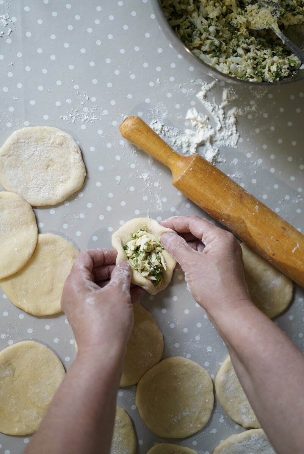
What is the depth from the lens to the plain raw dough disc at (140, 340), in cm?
77.6
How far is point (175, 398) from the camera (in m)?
0.779
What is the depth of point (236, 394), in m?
0.785
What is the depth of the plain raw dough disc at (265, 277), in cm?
79.0
